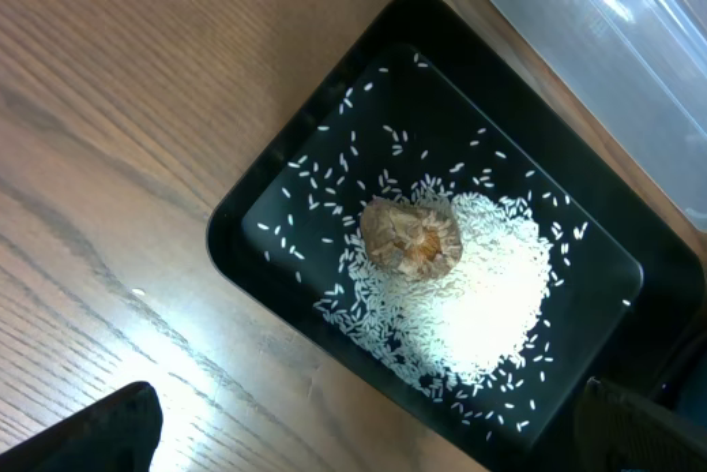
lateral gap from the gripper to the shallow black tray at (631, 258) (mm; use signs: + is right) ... 188
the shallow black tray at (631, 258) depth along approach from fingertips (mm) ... 210
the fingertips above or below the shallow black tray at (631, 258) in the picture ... below
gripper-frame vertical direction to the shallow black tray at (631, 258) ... down
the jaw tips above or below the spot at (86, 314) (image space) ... below
